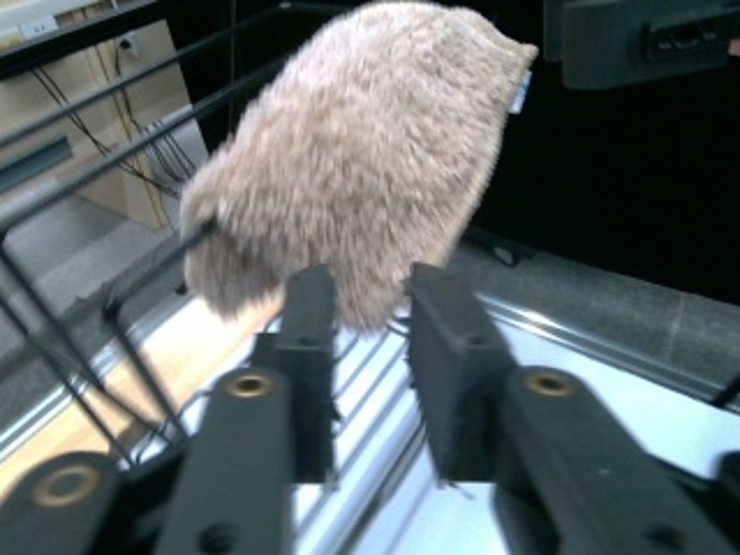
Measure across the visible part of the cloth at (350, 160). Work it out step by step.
Actual size: about 6.8 cm
Edge pixels: (263, 90), (454, 244)
Size in the image = sqrt((454 - 263)^2 + (244 - 90)^2) = 245 px
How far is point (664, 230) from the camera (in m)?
1.077
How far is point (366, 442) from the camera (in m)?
0.358
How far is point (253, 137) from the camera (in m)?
0.121
